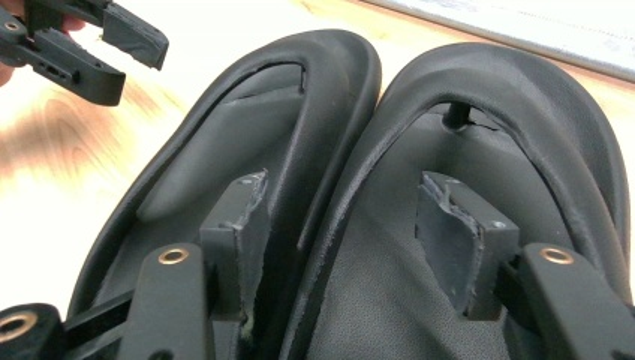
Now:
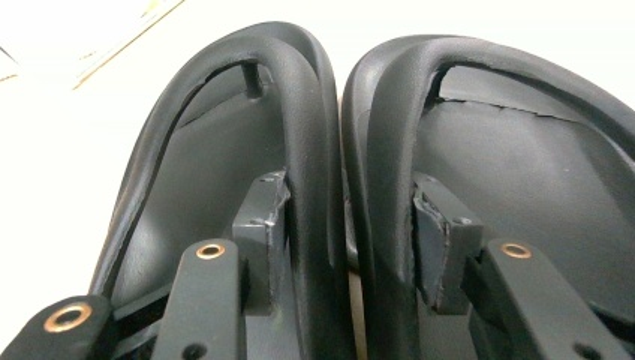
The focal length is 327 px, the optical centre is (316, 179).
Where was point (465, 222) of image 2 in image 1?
moved
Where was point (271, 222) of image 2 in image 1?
moved
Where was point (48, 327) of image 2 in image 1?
on the gripper
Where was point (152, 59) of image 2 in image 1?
out of view
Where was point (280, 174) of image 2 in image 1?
moved
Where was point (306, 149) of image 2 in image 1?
moved
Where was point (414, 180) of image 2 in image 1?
moved
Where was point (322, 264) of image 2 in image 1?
moved
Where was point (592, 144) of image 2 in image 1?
out of view
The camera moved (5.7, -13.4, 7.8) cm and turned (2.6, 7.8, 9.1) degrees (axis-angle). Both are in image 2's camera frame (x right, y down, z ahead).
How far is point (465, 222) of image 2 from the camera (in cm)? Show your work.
In image 1: it moved, so can't triangulate
Depth ≈ 7.3 cm
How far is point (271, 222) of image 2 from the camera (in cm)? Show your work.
In image 1: it moved, so can't triangulate
Depth ≈ 7.5 cm
